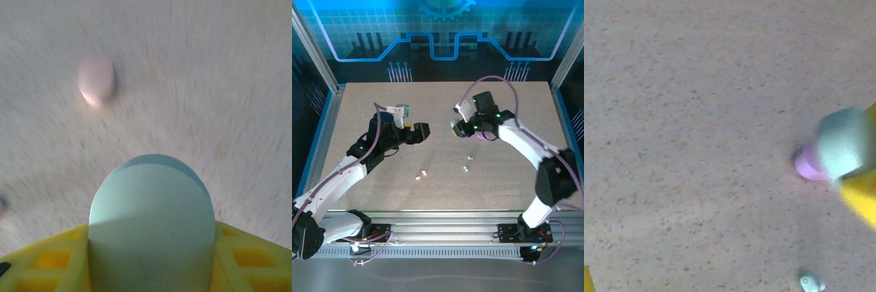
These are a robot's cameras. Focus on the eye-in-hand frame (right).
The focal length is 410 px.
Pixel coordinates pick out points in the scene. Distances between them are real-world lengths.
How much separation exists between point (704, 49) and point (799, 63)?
0.137 meters

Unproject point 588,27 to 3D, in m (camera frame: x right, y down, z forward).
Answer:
(-0.136, -0.115, 0.408)

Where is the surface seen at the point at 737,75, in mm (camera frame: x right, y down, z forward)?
(9, -81, 471)

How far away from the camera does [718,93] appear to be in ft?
1.456

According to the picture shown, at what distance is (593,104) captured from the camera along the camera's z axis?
1.218 ft

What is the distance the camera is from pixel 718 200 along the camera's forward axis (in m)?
0.381

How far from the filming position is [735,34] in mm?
503

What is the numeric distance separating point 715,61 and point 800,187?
0.555 feet

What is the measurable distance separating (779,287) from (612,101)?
0.737 feet

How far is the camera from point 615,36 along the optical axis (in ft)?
1.369

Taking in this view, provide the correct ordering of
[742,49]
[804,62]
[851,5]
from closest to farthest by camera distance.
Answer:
[742,49]
[804,62]
[851,5]

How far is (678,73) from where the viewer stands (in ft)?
1.418

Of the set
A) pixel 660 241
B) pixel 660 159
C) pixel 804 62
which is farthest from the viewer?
pixel 804 62

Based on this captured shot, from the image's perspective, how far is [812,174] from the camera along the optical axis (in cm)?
42.7

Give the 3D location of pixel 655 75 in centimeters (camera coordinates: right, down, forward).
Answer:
(-7.4, -7.1, 41.7)

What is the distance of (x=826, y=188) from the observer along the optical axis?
0.449m

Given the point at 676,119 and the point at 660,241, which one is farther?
the point at 676,119

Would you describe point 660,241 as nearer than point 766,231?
Yes

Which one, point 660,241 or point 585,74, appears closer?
point 660,241

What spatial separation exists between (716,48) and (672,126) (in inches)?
5.07

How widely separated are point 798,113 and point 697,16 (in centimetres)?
16.6

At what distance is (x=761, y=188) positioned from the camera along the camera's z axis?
1.347 feet

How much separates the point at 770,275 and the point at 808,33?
35.6 cm
